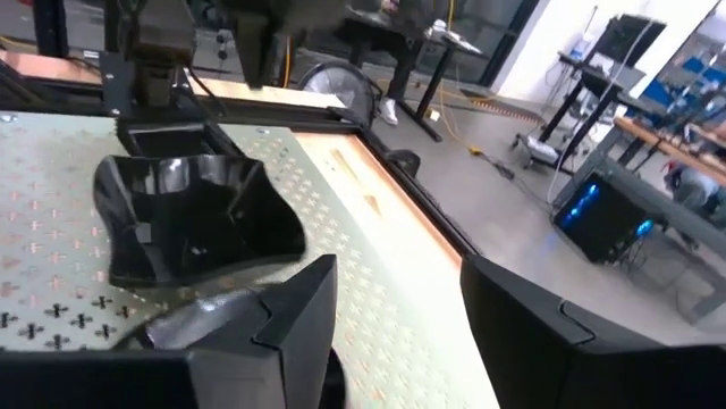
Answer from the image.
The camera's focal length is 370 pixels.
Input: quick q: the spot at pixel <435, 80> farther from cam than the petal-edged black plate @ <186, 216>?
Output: Yes
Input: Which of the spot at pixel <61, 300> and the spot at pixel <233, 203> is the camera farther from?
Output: The spot at pixel <233, 203>
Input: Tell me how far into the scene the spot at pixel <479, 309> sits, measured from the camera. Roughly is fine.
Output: 9 centimeters
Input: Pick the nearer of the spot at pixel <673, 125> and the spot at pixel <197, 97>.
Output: The spot at pixel <197, 97>
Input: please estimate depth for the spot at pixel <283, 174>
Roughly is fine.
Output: 29 centimeters
